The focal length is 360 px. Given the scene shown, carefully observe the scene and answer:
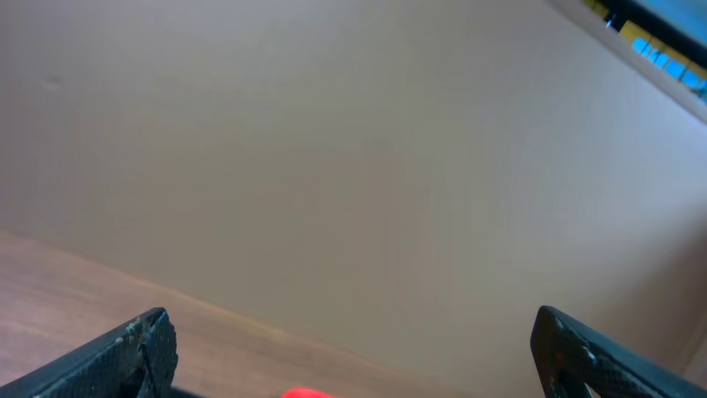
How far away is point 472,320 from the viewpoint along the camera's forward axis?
0.729 m

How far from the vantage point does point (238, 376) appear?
486 mm

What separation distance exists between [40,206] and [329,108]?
47.9 centimetres

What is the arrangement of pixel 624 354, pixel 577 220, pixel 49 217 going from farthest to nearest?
1. pixel 577 220
2. pixel 49 217
3. pixel 624 354

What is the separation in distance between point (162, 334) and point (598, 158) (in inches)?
32.38

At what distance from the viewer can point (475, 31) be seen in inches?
24.08

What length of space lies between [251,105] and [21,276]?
39.1 centimetres

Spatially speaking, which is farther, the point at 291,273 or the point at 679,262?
the point at 679,262

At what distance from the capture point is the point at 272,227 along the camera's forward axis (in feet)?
2.043

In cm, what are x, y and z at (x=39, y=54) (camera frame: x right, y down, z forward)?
(-45.4, -20.9, 51.1)

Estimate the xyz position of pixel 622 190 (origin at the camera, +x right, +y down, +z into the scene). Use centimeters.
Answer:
(55.3, -2.0, 73.2)

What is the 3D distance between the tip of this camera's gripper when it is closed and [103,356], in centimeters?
5.5

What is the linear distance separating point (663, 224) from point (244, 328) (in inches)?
34.94

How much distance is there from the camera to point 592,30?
25.59 inches

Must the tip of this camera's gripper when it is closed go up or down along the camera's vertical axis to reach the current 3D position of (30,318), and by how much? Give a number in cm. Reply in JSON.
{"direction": "down", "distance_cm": 10.5}

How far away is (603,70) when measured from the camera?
2.196 ft

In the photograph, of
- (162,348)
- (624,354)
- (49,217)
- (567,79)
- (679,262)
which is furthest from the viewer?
(679,262)

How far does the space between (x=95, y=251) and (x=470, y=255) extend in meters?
0.661

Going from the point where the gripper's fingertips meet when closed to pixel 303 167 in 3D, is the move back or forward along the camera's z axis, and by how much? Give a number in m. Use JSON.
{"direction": "forward", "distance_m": 0.515}

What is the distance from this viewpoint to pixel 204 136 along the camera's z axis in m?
0.574

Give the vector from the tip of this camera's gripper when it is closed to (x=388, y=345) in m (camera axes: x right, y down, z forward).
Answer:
(0.068, 0.253, 0.611)

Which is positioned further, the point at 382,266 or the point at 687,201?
the point at 687,201

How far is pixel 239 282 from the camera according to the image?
632 mm

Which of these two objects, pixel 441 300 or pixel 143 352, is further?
pixel 441 300

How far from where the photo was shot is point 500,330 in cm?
74.8

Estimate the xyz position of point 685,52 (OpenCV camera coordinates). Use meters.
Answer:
(1.944, -0.866, 2.086)

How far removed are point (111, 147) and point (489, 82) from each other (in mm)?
638
